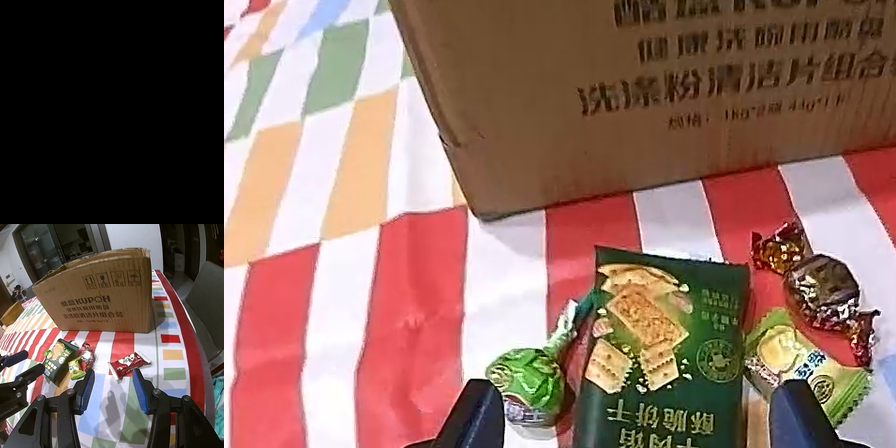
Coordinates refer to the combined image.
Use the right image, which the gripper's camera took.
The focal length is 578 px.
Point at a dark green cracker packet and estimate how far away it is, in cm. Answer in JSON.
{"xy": [658, 405], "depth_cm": 15.3}
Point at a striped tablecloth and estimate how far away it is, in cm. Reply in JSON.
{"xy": [287, 283], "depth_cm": 22.3}
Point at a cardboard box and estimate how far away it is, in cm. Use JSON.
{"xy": [700, 2], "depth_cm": 16.7}
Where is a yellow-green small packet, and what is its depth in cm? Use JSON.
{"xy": [799, 363], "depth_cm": 17.0}
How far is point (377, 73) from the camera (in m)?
0.318
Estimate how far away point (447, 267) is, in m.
0.222
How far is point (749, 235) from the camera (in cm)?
21.9
